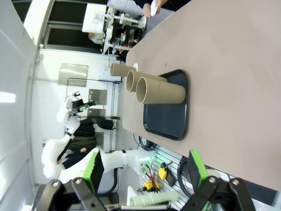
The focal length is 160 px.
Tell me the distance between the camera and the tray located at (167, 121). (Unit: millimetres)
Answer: 648
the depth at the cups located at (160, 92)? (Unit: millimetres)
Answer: 492
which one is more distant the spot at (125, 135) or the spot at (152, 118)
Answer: spot at (125, 135)
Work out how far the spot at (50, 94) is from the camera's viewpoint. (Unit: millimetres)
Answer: 3725
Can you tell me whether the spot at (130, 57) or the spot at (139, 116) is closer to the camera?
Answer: spot at (139, 116)
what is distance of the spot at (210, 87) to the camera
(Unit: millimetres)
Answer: 438
